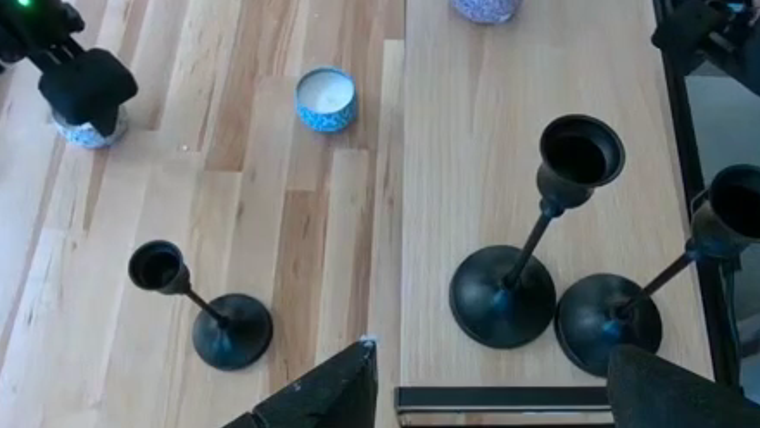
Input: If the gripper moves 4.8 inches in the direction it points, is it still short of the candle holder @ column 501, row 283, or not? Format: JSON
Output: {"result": true}
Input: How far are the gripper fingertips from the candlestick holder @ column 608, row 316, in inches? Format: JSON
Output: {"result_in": 10.0}
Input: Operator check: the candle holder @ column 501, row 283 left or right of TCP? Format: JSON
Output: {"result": "right"}
